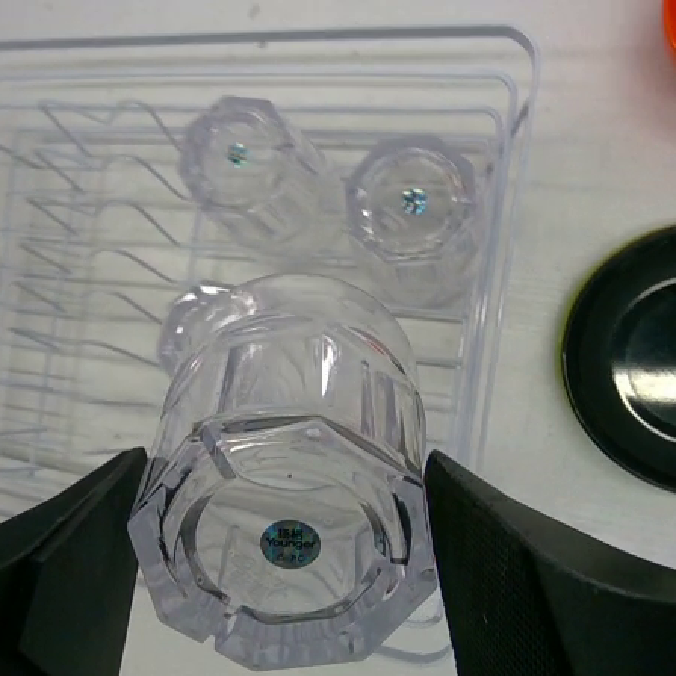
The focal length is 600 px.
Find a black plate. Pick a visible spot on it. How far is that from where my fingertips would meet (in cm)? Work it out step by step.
Where the fingertips would meet: pixel (283, 443), depth ≈ 14.9 cm
Black plate: pixel (661, 339), depth ≈ 34.2 cm
Forward = object depth − fingertip depth = 34.2 − 14.9 = 19.3 cm
Right of the fingertips ≈ 21.8 cm
Down from the fingertips ≈ -3.7 cm
Distance = √(forward² + right² + down²) = √(19.3² + 21.8² + (-3.7)²) = 29.3 cm
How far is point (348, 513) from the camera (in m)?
0.13
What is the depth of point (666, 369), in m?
0.34
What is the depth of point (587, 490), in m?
0.36
